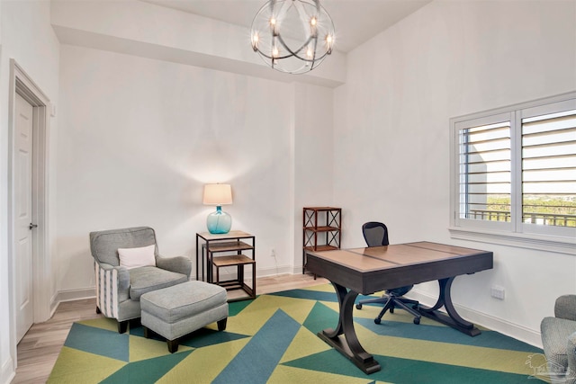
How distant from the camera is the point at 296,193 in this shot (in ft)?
16.3

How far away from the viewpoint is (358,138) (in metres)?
4.74

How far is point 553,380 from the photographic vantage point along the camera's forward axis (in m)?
1.77

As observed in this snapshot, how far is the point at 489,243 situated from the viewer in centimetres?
306

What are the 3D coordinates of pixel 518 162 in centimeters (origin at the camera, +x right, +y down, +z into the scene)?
(204, -26, 280)

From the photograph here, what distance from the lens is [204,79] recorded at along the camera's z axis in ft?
14.5

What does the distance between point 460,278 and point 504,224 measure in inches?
29.4

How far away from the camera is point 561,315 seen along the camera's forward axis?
84.1 inches

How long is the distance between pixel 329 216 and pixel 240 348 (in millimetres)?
2900

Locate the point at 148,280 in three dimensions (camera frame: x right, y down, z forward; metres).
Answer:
(-1.33, 0.85, 3.05)

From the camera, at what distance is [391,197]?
164 inches

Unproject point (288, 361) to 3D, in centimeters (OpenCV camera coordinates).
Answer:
(0, 131, 246)

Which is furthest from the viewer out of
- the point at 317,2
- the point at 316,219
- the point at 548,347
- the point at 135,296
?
the point at 316,219

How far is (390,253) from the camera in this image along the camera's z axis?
295 centimetres

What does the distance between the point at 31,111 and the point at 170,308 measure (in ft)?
7.56

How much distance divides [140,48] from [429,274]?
3.98 meters

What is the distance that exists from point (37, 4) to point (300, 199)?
3.71 meters

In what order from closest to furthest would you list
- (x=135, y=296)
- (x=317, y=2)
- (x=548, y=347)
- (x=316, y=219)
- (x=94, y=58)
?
1. (x=548, y=347)
2. (x=317, y=2)
3. (x=135, y=296)
4. (x=94, y=58)
5. (x=316, y=219)

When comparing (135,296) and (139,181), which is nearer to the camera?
(135,296)

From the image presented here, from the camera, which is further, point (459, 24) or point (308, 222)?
point (308, 222)

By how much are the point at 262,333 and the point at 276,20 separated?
2601 mm

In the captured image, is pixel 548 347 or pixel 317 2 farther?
pixel 317 2

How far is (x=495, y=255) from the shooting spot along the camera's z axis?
3.02 metres
